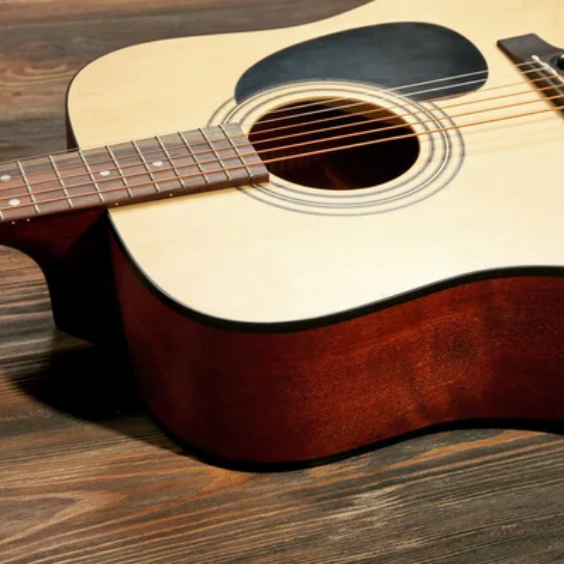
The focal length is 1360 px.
**Question:** From end to end, how long is the sound hole at (334,144) in cm? Reply in plain English.
**Answer:** Somewhere around 10.1cm.

**Question:** Say the depth of the sound hole at (334,144). I need it in cm. Reply in plain English.
**Answer:** Depth: 83.1cm.

